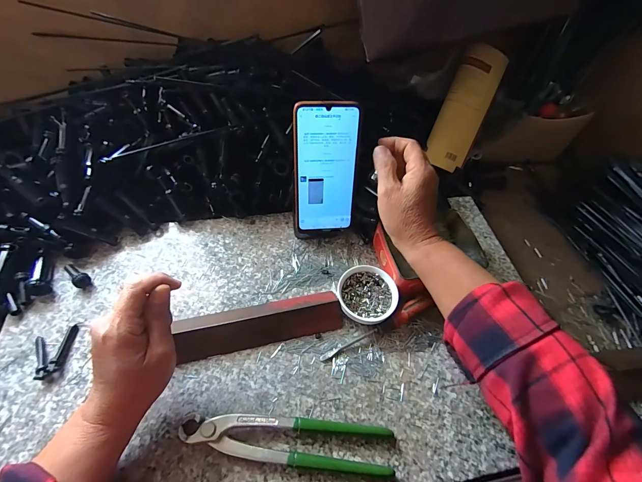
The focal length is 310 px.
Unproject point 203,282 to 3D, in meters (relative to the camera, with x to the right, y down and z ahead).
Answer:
(-0.150, 0.052, 0.396)

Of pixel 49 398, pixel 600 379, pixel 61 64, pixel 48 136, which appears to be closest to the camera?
pixel 600 379

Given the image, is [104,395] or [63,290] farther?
[63,290]

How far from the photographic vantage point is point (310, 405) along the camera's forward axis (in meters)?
0.32

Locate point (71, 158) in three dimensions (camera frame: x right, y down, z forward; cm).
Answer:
(-33.0, -10.9, 41.0)

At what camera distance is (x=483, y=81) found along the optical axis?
51.6cm

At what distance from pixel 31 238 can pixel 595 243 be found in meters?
0.80

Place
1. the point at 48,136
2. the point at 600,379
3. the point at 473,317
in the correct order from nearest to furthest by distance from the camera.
the point at 600,379, the point at 473,317, the point at 48,136

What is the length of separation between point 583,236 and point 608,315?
131mm

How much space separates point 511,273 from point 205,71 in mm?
521

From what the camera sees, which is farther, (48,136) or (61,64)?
(61,64)

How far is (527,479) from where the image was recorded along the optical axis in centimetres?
23.8

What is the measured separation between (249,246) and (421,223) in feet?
0.77

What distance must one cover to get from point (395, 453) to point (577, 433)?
157 mm

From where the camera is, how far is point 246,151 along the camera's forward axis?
1.452 ft

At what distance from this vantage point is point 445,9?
404 millimetres

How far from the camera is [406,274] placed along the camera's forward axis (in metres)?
0.37

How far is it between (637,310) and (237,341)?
0.53 meters

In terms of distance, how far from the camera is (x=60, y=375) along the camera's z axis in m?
0.32

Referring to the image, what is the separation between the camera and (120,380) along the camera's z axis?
0.24 m

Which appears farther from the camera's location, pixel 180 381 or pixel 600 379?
pixel 180 381

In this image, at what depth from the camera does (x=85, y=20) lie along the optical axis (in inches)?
18.10

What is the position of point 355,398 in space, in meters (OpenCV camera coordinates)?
(0.036, 0.167, 0.330)
